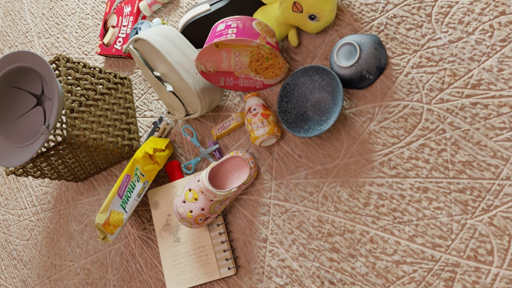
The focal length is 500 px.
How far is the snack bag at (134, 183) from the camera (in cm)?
111.6
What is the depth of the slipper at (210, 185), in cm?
99.4
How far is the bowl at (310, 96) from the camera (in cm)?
93.1
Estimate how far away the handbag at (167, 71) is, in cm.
108.7
